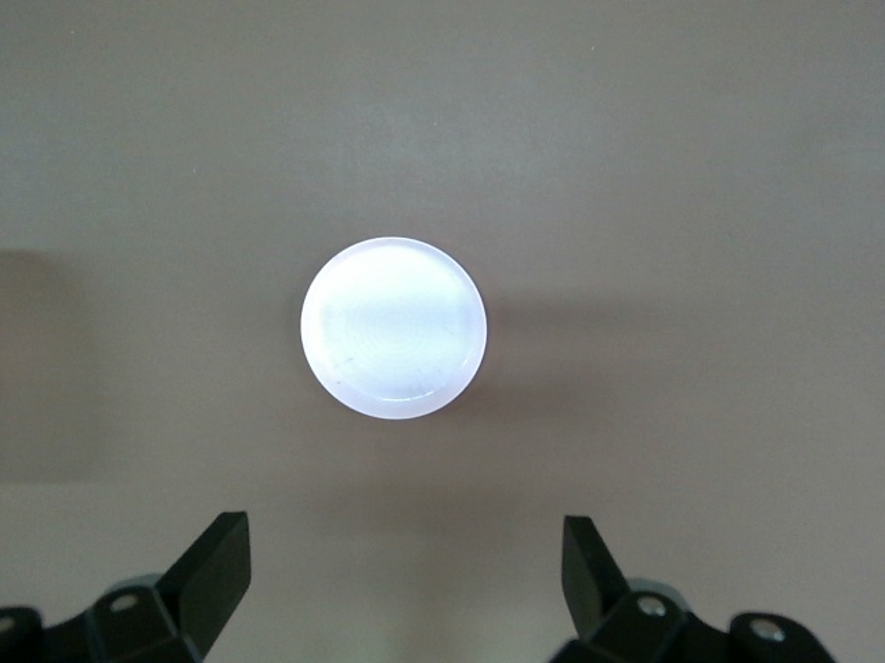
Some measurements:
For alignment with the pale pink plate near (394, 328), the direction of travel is left.
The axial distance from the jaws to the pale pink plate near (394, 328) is 387 mm.
